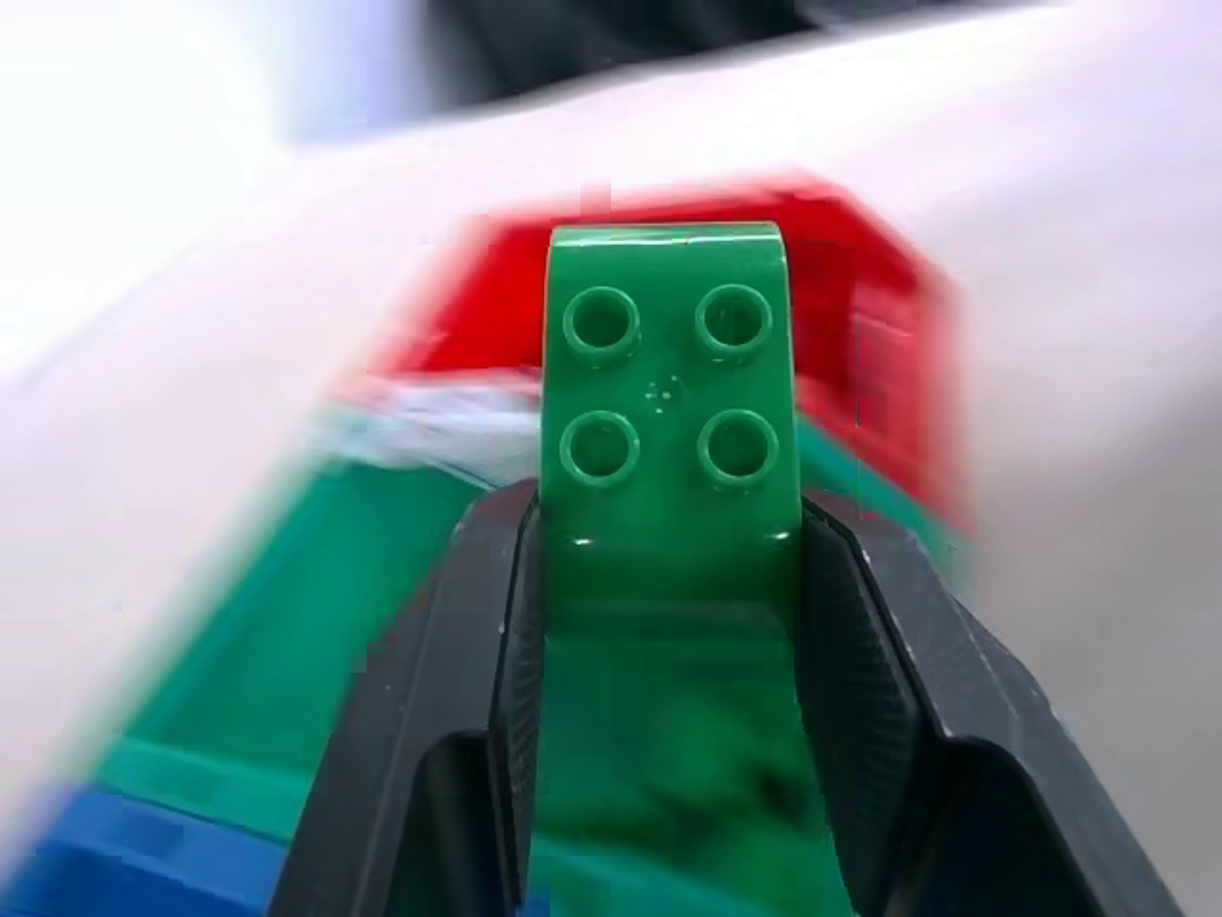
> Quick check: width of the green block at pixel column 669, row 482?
2.9 cm
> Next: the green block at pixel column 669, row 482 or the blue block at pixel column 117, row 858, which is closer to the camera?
The green block
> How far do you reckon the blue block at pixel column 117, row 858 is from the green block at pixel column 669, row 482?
14.9 cm
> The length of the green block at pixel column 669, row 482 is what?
4.7 cm
